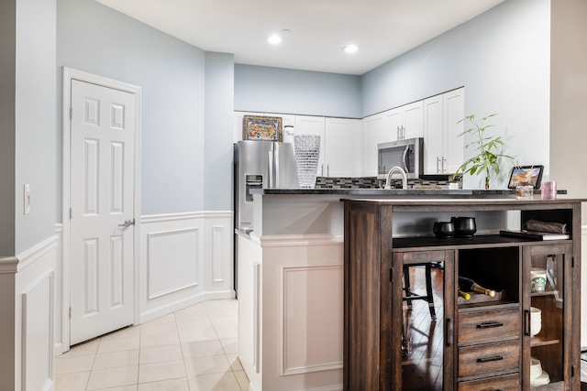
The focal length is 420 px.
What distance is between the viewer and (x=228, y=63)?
473 cm

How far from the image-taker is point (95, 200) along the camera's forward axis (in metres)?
3.40

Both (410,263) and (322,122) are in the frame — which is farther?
(322,122)

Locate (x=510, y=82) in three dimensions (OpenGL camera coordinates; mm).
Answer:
(1711, 890, -3303)

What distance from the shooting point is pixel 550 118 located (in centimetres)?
296

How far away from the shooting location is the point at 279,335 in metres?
2.31

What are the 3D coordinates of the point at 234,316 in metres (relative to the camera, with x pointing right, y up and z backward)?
(-0.56, -1.15, -3.99)

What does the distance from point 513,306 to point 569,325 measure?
392mm

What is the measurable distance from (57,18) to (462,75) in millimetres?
3378

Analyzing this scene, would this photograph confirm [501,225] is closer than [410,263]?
No

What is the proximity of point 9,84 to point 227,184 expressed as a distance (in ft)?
10.1

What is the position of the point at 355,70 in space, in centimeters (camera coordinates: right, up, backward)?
(81, 163, -546)

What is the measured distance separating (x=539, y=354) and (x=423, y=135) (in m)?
2.53

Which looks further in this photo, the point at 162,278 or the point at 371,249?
the point at 162,278

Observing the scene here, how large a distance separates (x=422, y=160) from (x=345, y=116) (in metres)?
1.54

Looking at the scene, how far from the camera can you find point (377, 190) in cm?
234

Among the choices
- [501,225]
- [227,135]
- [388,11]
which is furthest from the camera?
[227,135]

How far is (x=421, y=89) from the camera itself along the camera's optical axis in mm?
4410

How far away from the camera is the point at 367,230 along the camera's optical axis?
2098 mm

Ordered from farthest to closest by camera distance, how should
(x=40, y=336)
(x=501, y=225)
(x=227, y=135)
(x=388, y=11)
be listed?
(x=227, y=135)
(x=388, y=11)
(x=501, y=225)
(x=40, y=336)

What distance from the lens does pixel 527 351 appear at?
7.34 feet

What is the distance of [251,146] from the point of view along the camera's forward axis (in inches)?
181

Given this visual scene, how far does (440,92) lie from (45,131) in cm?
345
